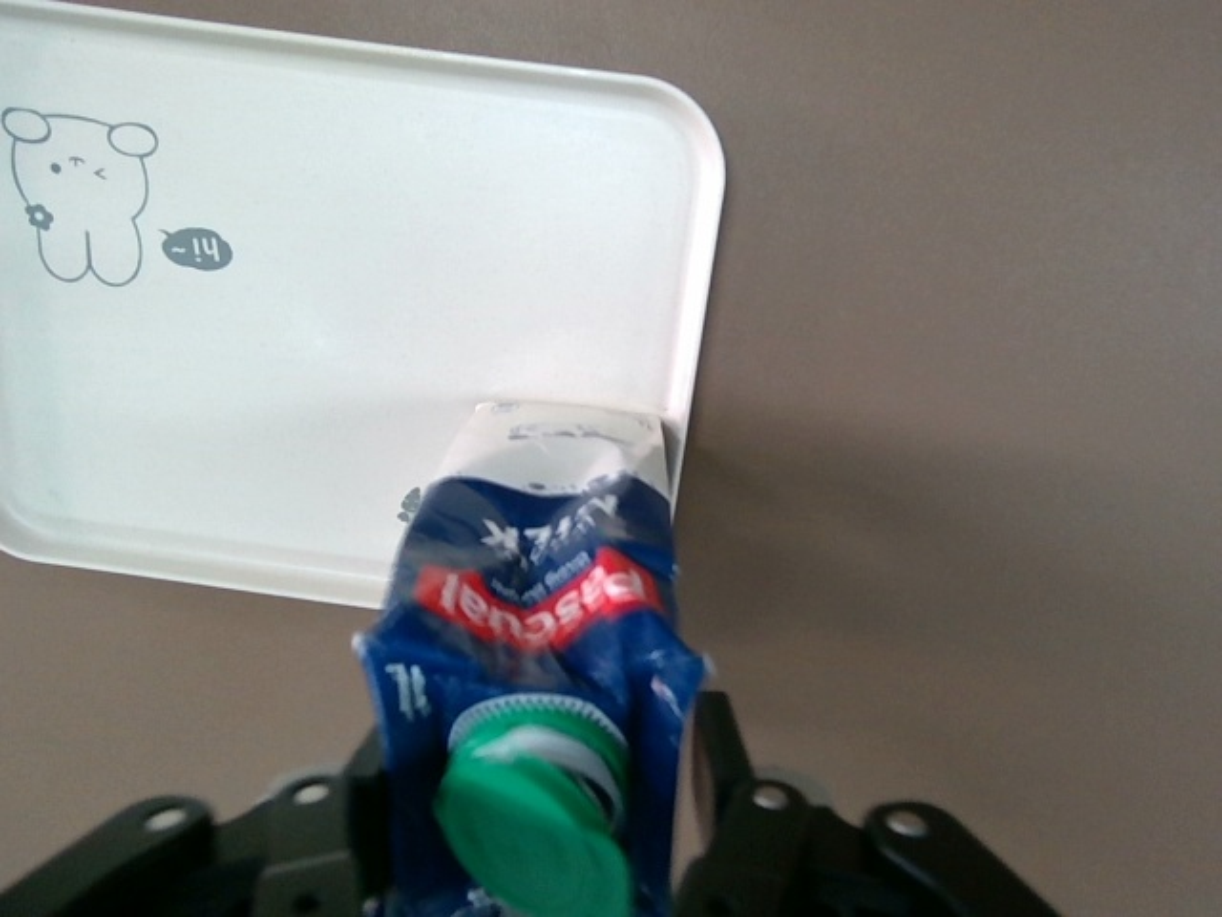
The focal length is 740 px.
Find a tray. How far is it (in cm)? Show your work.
Pixel: (287, 249)
Opposite edges: (298, 597), (367, 46)
Apparent size = sqrt((367 - 298)**2 + (597 - 46)**2) = 555 px
Actual size ~ 22.4 cm
Distance = focal length * actual size / apparent size = 740 * 22.4 / 555 = 29.9 cm
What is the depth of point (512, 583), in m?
0.140
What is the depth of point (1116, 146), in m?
0.267
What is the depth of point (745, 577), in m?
0.318
